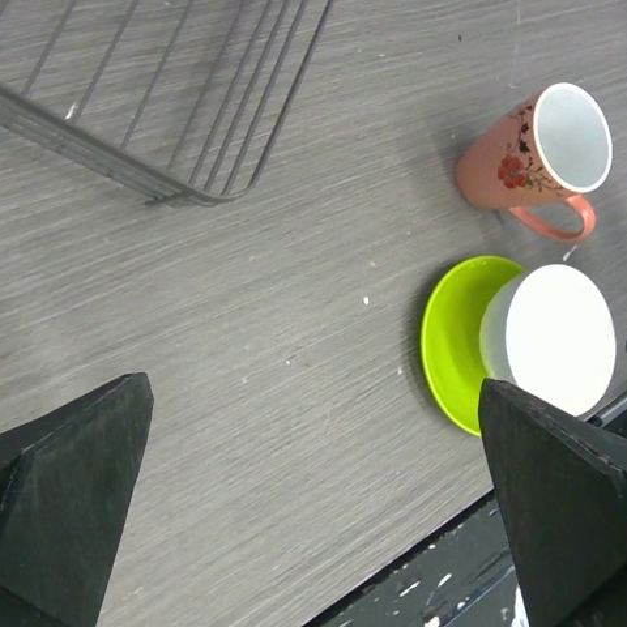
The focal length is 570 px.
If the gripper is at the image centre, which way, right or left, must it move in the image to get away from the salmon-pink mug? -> left
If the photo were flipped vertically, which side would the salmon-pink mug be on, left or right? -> right
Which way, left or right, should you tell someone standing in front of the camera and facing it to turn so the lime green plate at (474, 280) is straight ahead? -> left
